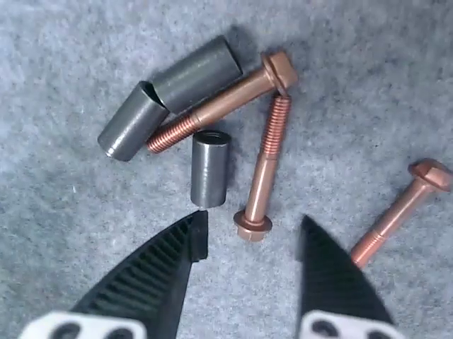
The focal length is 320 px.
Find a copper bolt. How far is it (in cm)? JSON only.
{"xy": [277, 74], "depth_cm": 12.6}
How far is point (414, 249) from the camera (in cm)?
18.6
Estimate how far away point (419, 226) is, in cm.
17.8
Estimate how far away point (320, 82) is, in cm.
14.3
